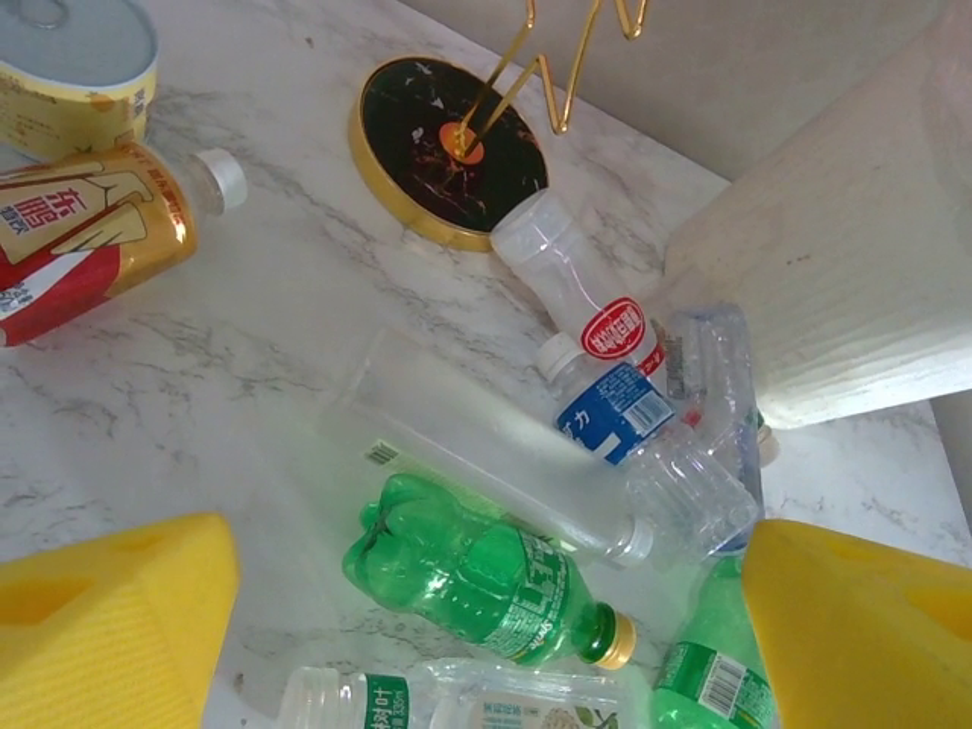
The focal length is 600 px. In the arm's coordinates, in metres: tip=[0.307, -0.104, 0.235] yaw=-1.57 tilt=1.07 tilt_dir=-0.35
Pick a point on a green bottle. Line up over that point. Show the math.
Green bottle: pixel (486, 570)
Where the gripper would land: (233, 609)
Error right in the picture ≈ 0.099 m
Error up in the picture ≈ 0.019 m
Picture right, in the arm's axes = (cos(yaw), sin(yaw)) = (cos(-1.57), sin(-1.57)) = (0.001, -1.000)
Picture up, in the arm's axes = (-sin(yaw), cos(yaw)) = (1.000, 0.001)
Move = error right × picture right + error up × picture up = 0.099 × (0.001, -1.000) + 0.019 × (1.000, 0.001) = (0.019, -0.099) m
Target = tip + move = (0.307, -0.104) + (0.019, -0.099) = (0.326, -0.203) m
Distance to move = √(0.019² + (-0.099)²) = 0.101 m
Lined up to begin with (within 0.02 m)? 0.101 ≥ 0.02, so no
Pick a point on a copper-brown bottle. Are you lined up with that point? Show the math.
Copper-brown bottle: pixel (91, 236)
Where the gripper would land: (233, 609)
Error right in the picture ≈ -0.091 m
Error up in the picture ≈ 0.137 m
Picture right, in the arm's axes = (cos(yaw), sin(yaw)) = (cos(-1.57), sin(-1.57)) = (0.001, -1.000)
Picture up, in the arm's axes = (-sin(yaw), cos(yaw)) = (1.000, 0.001)
Move = error right × picture right + error up × picture up = -0.091 × (0.001, -1.000) + 0.137 × (1.000, 0.001) = (0.137, 0.091) m
Target = tip + move = (0.307, -0.104) + (0.137, 0.091) = (0.444, -0.013) m
Distance to move = √(0.137² + 0.091²) = 0.164 m
Lined up (within 0.02 m)? 0.164 ≥ 0.02, so no
